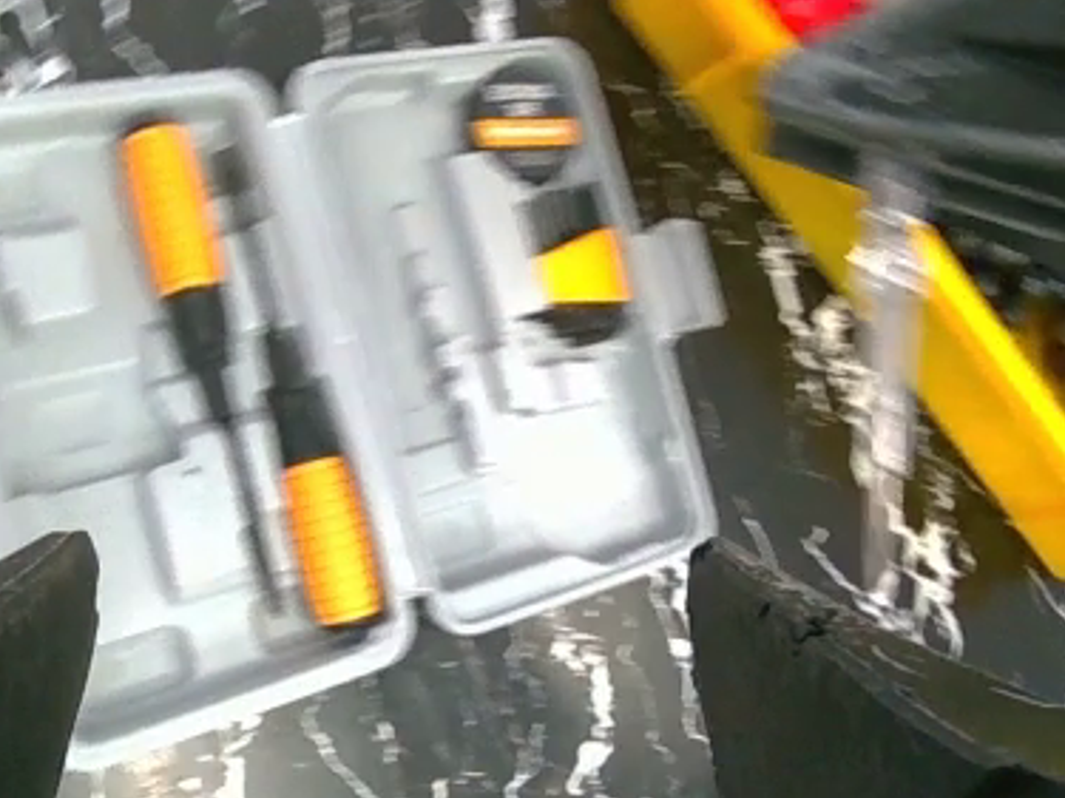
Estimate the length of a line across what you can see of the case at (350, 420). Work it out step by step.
Actual size ≈ 19.2 cm
Opposite edges: (251, 78), (413, 638)
Size in the image = √((413 − 251)² + (638 − 78)²) = 583 px
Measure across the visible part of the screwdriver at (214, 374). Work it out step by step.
Actual size ≈ 15.8 cm
Opposite edges: (151, 120), (271, 603)
Size in the image = √((271 − 151)² + (603 − 120)²) = 498 px
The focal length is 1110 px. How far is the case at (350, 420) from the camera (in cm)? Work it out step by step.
Depth = focal length × actual size / size in the image = 1110 × 19.2 / 583 = 36.6 cm
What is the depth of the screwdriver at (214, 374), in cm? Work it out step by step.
Depth = focal length × actual size / size in the image = 1110 × 15.8 / 498 = 35.2 cm
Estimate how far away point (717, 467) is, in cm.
45.1
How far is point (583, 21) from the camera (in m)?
0.46
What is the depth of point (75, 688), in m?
0.14
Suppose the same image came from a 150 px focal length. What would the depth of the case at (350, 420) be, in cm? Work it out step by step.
Depth = focal length × actual size / size in the image = 150 × 19.2 / 583 = 4.9 cm
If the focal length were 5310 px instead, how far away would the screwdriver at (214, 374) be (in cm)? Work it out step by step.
Depth = focal length × actual size / size in the image = 5310 × 15.8 / 498 = 168.5 cm
